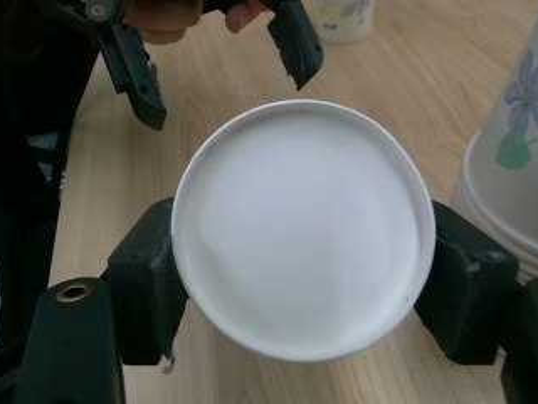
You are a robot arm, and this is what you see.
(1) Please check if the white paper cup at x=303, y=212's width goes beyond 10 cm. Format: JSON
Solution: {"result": false}
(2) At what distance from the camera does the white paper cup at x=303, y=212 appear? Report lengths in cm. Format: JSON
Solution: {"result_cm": 7.8}
